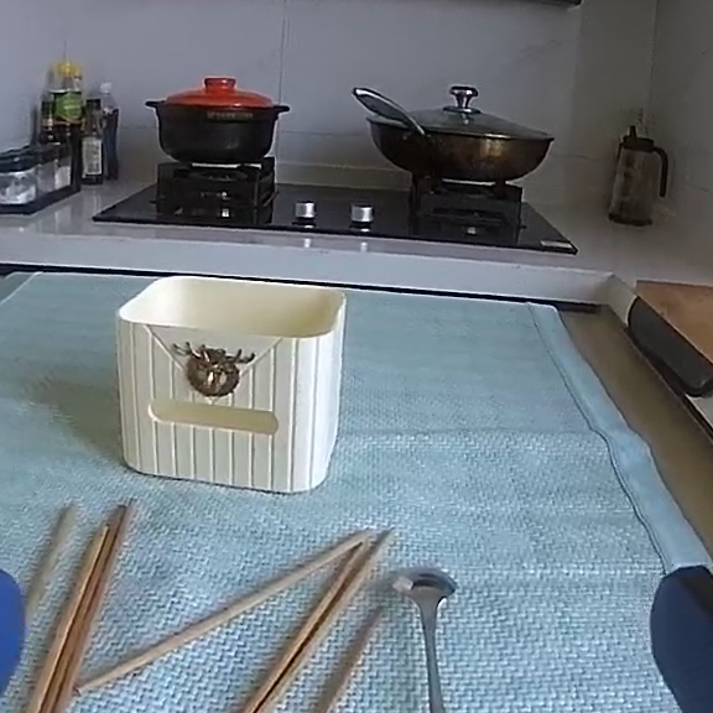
**Question:** If you stood opposite the camera facing the lens, which side is the red-lidded pot located at (219, 120) on, right or left?
**Answer:** Right.

**Question:** If the camera swivels sideways, in which direction, right or left, is the red-lidded pot located at (219, 120) lost before it is ever centred?
**Answer:** Right.

